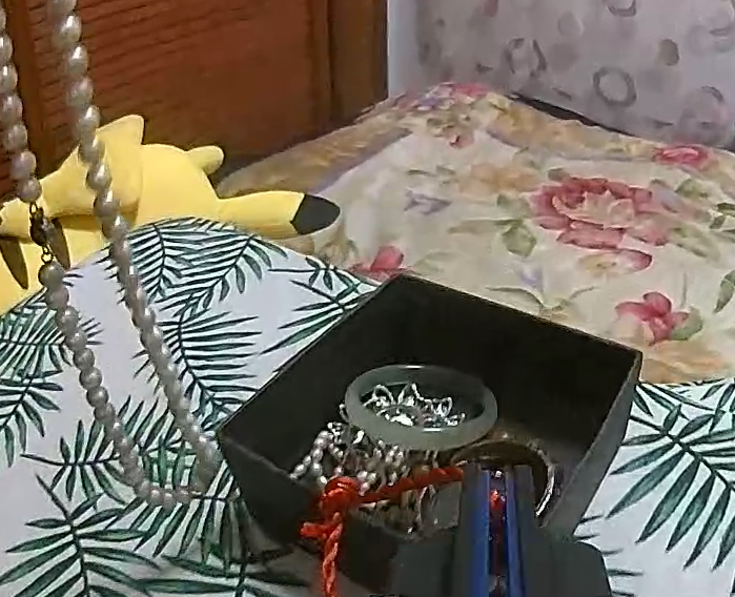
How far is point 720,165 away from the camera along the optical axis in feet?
3.859

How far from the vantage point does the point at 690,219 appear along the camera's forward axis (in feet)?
3.406

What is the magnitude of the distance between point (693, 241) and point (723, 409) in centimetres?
78.3

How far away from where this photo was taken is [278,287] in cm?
42.5

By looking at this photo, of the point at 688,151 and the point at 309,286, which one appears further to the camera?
the point at 688,151

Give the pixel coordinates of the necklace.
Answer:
(84, 122)

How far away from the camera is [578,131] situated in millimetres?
1356

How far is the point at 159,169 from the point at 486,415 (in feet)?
2.037

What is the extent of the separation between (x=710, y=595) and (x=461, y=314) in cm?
17.0

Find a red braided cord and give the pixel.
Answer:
(337, 513)

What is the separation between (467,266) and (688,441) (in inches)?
26.27

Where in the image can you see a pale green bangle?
(420, 405)

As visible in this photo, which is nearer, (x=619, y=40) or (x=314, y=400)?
(x=314, y=400)

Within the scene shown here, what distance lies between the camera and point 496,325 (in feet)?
0.964

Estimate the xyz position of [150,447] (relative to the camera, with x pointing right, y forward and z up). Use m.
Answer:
(-0.115, 0.320, -0.075)

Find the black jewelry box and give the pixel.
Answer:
(593, 428)

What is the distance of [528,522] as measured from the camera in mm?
98

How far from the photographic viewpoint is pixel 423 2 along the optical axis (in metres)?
2.235

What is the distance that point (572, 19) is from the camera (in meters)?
1.913

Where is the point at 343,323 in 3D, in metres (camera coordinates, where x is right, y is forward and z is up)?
(-0.011, 0.296, -0.011)

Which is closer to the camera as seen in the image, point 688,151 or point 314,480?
point 314,480
